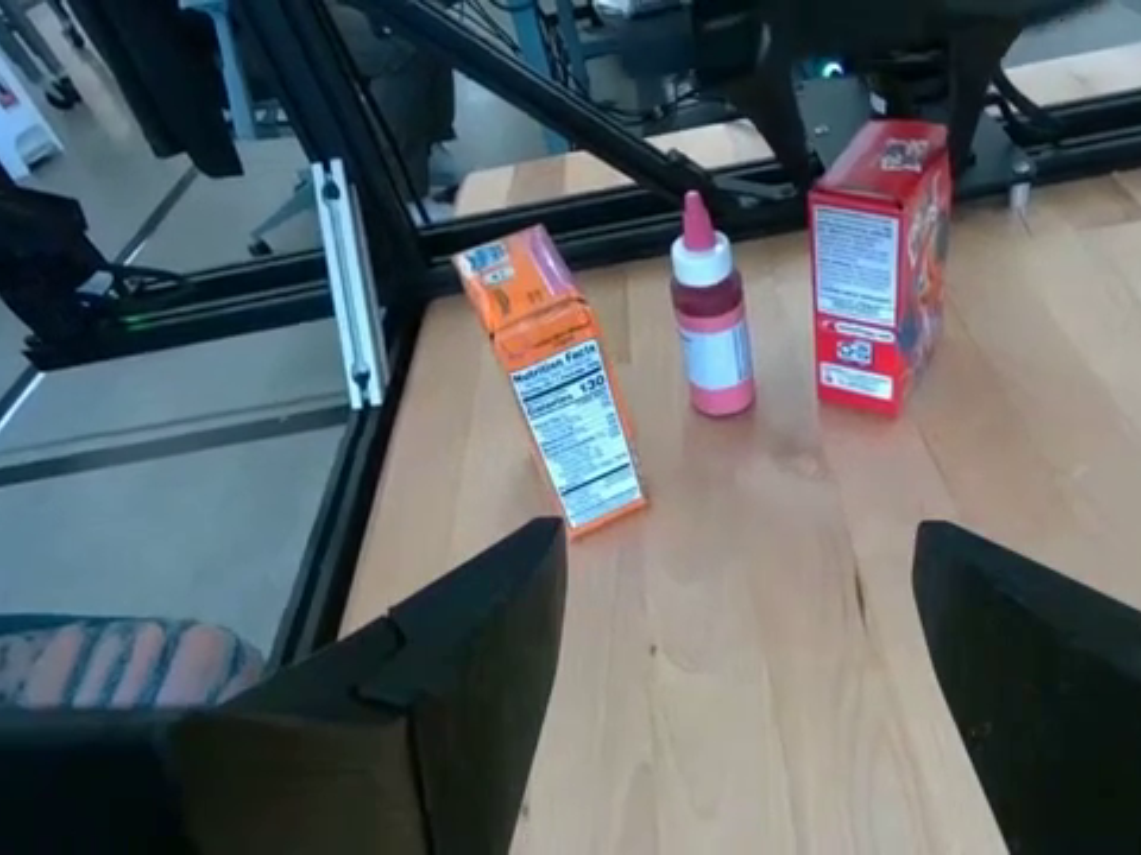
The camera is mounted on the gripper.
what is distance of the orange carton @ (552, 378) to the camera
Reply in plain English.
Approximately 30.3 centimeters.
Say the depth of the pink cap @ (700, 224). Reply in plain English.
It's 34.5 centimeters away.
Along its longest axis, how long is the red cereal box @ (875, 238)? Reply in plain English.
Around 13.7 centimeters long.
